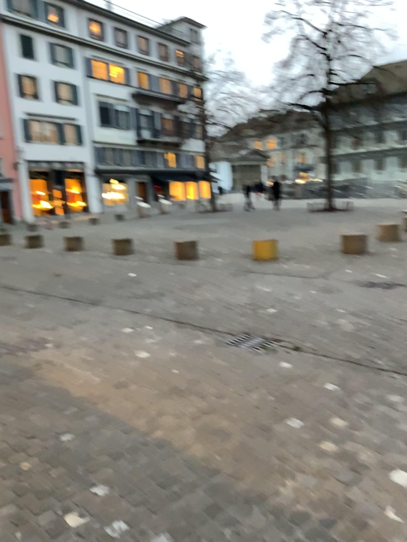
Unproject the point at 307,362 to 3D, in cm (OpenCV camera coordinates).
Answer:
(88, 82, 382)

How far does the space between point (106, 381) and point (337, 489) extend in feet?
6.66

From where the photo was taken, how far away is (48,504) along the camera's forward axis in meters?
2.13

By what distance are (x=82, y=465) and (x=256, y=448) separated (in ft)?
3.11

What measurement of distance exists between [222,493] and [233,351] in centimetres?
208

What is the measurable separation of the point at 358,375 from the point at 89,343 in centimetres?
261

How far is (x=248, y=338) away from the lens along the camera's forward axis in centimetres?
454

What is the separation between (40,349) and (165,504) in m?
2.79

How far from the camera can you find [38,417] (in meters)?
3.02

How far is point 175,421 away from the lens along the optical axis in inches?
114

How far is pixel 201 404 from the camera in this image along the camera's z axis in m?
3.13

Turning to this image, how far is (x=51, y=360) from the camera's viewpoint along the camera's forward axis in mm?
4148

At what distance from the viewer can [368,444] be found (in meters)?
2.50

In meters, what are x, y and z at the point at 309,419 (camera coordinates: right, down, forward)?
(0.67, 0.96, 2.83)

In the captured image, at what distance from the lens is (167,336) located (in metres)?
4.74

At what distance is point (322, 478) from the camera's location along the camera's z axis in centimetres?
222

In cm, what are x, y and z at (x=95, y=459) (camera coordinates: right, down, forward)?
(-59, 106, 248)
